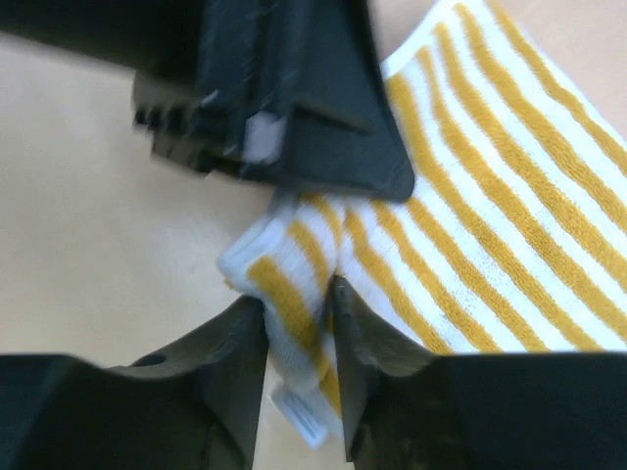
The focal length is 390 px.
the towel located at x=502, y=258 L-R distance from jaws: right 9 centimeters
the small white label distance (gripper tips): 7 centimeters
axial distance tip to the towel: 2 centimeters
